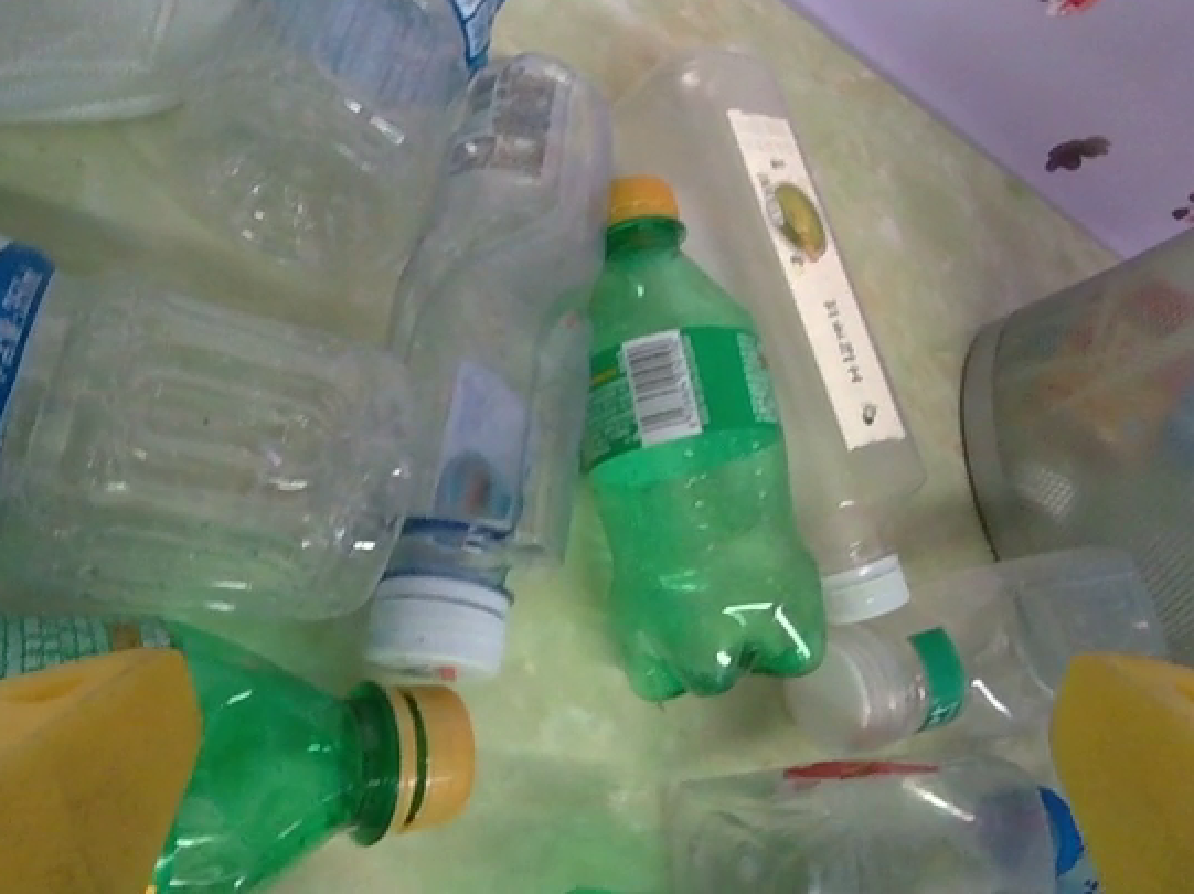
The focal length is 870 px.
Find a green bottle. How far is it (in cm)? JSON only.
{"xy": [716, 592], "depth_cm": 22.9}
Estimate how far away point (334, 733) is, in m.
0.17
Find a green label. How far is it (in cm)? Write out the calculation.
Location: (672, 385)
Edges: (658, 335), (681, 438)
Apparent size = sqrt((681 - 658)^2 + (438 - 335)^2) = 106 px
Real size: about 3.1 cm
Depth = focal length * real size / apparent size = 870 * 3.1 / 106 = 25.4 cm
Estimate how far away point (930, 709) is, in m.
0.28
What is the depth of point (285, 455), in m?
0.17
